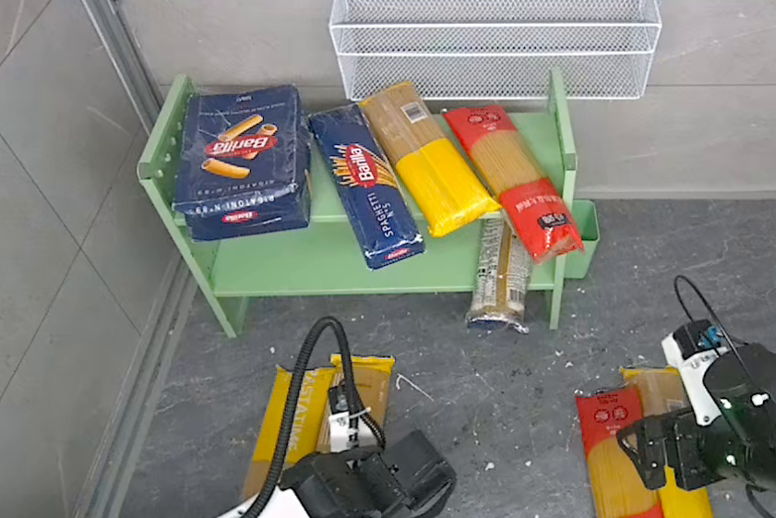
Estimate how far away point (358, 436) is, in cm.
70.3
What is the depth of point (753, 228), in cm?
118.8
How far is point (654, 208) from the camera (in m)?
1.213
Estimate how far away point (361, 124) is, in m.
0.890
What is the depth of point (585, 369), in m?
1.007
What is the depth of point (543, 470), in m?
0.907
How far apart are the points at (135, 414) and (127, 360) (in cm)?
11.9
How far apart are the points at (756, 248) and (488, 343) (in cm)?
50.0
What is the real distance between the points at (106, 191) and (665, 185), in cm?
93.9
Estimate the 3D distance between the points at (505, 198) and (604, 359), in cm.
34.5
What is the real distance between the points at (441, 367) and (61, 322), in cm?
50.7
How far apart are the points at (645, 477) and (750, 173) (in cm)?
78.3
